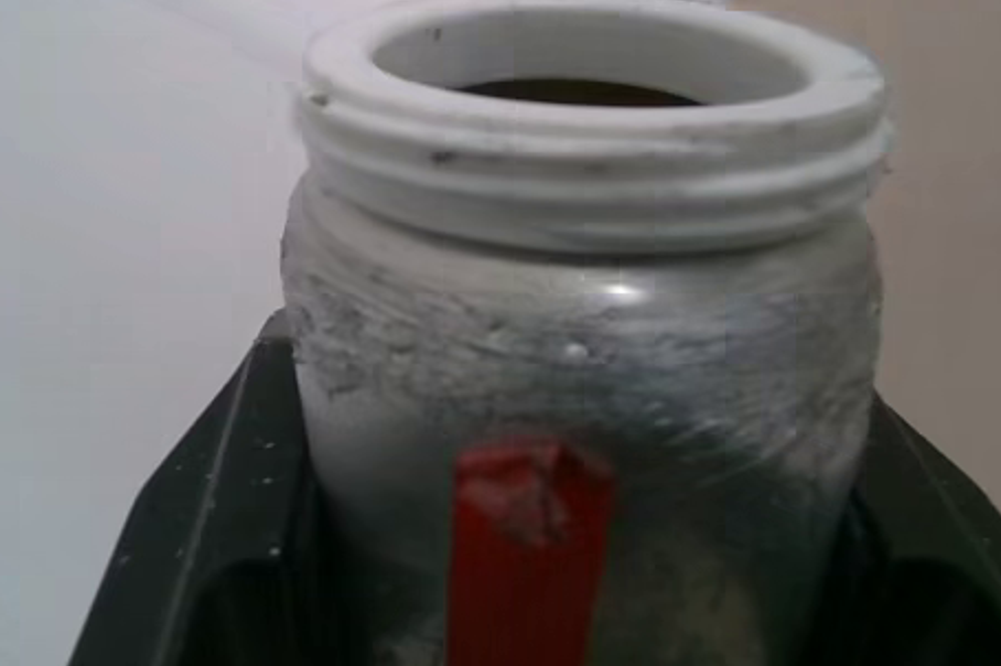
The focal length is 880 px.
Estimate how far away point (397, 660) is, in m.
0.066
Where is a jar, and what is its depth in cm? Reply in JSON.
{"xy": [534, 252], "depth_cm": 5.4}
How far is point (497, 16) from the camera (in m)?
0.068
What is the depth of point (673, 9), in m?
0.067
